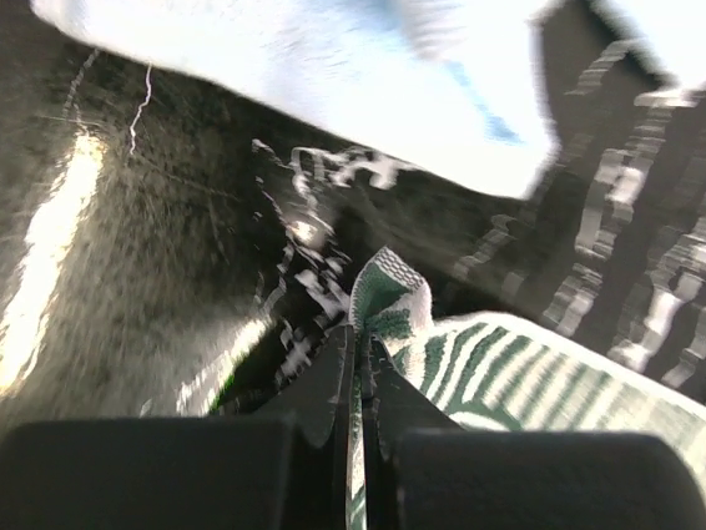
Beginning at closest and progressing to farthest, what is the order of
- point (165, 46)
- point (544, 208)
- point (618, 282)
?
point (165, 46) < point (544, 208) < point (618, 282)

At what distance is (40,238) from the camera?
144 mm

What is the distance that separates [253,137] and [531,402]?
0.555 feet

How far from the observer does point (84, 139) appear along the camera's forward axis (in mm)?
140

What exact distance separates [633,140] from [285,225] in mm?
145

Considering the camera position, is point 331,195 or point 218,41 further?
point 331,195

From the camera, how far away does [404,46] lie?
143 mm

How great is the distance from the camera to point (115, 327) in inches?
6.21

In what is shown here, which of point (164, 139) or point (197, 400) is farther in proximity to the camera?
point (197, 400)

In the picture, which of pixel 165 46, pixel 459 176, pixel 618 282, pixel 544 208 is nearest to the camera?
pixel 165 46

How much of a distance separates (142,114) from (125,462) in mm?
132

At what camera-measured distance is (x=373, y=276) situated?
155mm

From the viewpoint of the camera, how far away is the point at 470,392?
0.690ft

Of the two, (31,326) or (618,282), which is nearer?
(31,326)

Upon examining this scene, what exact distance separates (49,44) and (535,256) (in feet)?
0.584

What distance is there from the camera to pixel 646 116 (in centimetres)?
19.4

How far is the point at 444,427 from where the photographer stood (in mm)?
77

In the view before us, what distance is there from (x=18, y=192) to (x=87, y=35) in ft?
0.157

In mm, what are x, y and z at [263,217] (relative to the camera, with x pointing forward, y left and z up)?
(161, 29, 15)

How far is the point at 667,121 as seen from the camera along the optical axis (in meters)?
0.198

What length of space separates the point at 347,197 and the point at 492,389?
11.1 cm

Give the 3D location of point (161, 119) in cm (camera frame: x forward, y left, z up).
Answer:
(14.4, 5.6, 4.3)

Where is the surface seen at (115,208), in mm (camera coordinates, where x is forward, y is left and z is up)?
(148, 71, 17)
